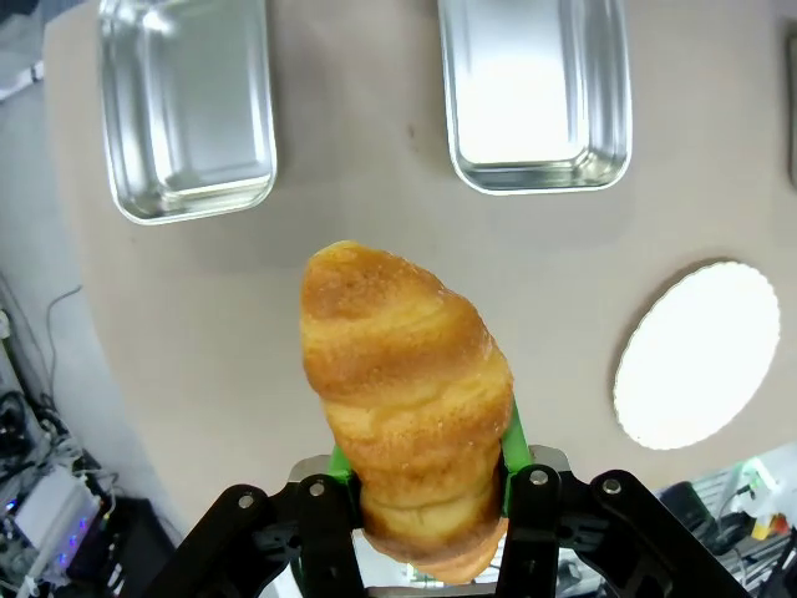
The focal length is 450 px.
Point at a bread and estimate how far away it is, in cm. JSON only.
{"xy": [407, 370], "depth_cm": 10.3}
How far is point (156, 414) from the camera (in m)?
0.42
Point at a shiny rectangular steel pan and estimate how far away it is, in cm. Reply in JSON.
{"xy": [183, 75], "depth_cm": 28.9}
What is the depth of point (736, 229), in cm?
35.2
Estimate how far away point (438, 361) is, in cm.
10.5
